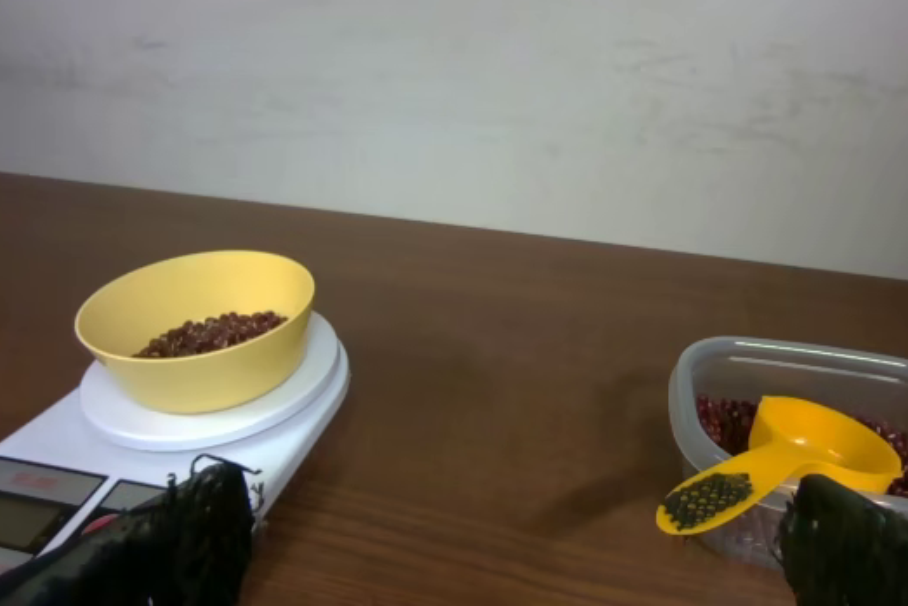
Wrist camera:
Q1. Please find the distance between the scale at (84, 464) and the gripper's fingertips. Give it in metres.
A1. 0.302 m, roughly.

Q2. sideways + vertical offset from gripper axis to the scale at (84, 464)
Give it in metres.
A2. The sideways and vertical offset from the gripper's axis to the scale at (84, 464) is 0.228 m to the left and 0.129 m down.

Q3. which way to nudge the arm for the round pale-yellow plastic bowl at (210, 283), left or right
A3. For the round pale-yellow plastic bowl at (210, 283), it's left.

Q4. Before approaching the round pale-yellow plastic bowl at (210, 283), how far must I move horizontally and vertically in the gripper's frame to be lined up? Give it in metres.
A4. Aligning the claw with the round pale-yellow plastic bowl at (210, 283) in the gripper frame takes 0.207 m to the left and 0.076 m down.

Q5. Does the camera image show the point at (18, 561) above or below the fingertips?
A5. In the camera image, the point at (18, 561) is below the fingertips.

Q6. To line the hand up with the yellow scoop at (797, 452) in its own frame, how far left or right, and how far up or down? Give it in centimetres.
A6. In the gripper's own frame, pointing the fingers straight at the yellow scoop at (797, 452) calls for a shift of 12.0 cm to the right and 9.6 cm down.

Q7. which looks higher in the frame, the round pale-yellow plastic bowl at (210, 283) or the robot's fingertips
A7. The round pale-yellow plastic bowl at (210, 283) is higher in the frame.

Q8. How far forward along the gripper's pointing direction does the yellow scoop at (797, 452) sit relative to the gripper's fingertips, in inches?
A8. Looks like 4.9 in.

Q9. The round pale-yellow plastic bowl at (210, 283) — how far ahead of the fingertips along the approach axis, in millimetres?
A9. 262 mm from the fingertips.

